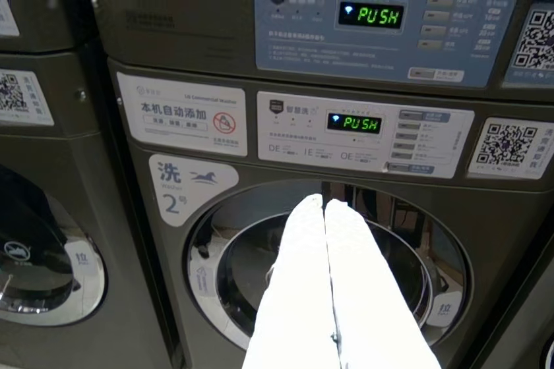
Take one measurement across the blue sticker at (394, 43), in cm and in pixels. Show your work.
Physical size ≈ 27.9 cm
Endpoints: (256, 43), (500, 43)
Apparent size = 500 - 256 = 244 px
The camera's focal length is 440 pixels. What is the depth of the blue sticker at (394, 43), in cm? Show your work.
Depth = focal length · physical size / apparent size = 440 · 27.9 / 244 = 50.3 cm
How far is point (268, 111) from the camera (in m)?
0.582
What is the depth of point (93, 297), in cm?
97.8
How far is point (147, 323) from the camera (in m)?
1.057
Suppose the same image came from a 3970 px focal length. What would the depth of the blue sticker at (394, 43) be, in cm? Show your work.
Depth = focal length · physical size / apparent size = 3970 · 27.9 / 244 = 453.9 cm
